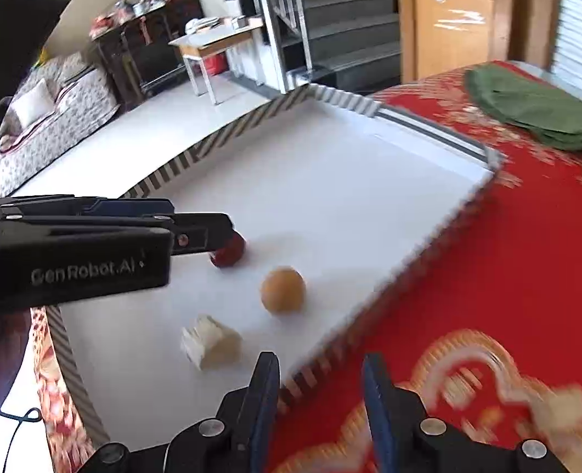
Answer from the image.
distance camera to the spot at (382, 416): 3 in
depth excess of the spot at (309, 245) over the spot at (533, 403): 4 in
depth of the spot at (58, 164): 96 in
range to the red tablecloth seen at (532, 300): 7 in
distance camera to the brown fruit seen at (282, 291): 7 in
